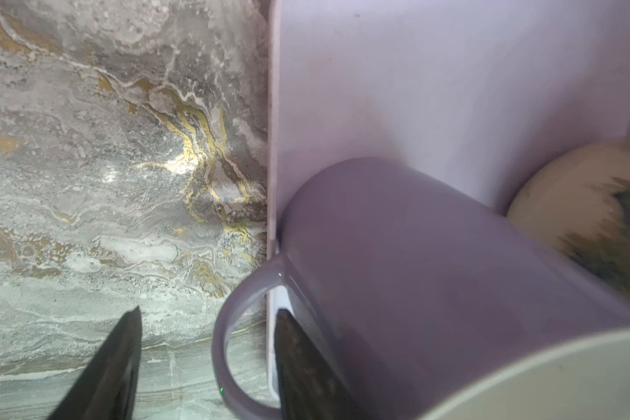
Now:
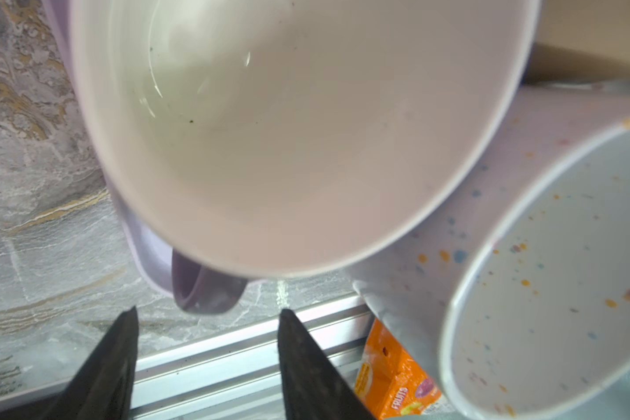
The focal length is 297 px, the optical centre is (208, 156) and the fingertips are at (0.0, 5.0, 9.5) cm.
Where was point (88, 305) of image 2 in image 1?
[212, 390]
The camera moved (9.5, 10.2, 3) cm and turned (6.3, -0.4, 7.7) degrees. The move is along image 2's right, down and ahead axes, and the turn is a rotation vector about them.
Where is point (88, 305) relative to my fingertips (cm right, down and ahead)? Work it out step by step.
In image 1: (212, 390)
Lens distortion: small
Without the rotation = (212, 390) rotated by (-6.3, 0.4, -7.7) degrees = (251, 445)
Parallax in x = 251 - 88 = 163 px
Pixels from centre = 251 - 208 = 43 px
Depth = (focal length * move right - pixels from centre * move ahead) / parallax = (297 * 9.5 - 43 * 3) / 163 = (2821.5 - 129) / 163 = 2692.5 / 163 = 16.5 cm
Right of the camera ≈ -6.6 cm
Down from the camera ≈ 7.8 cm
From the fingertips = (right, down, depth) - fingertips = (-6.6, 7.8, 16.5) - (0.0, 5.0, 9.5) = (-6.6, 2.8, 7.0) cm
Is that point where the fingertips would close? no
